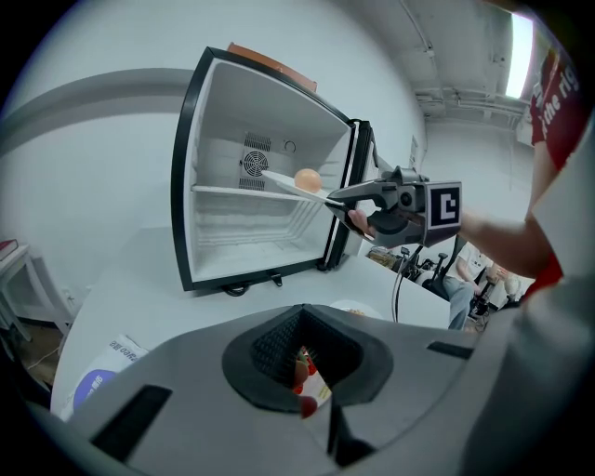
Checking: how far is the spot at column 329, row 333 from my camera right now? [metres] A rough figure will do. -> 0.07 m
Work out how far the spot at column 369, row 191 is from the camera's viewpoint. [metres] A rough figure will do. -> 0.19 m
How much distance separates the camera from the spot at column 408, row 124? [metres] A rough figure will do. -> 1.39 m
